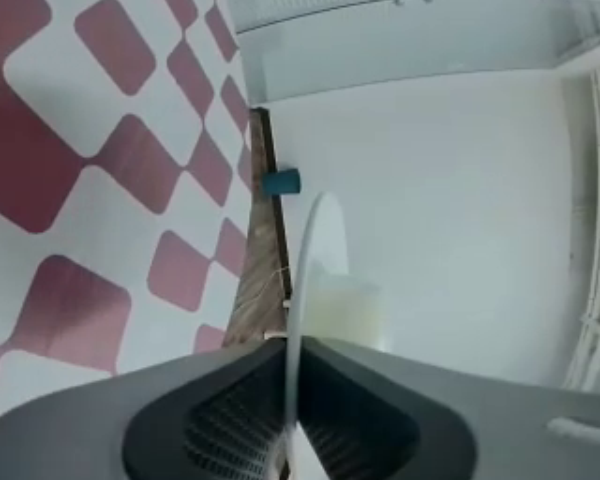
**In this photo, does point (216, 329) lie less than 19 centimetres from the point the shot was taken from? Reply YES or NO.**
NO

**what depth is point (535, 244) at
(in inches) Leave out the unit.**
81.5

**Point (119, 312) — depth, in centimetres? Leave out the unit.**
19.9

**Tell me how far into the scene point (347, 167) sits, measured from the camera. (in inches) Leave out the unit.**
89.4

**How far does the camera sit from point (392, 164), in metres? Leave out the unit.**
2.170

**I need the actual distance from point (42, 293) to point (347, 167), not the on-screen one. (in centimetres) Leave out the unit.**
229.3

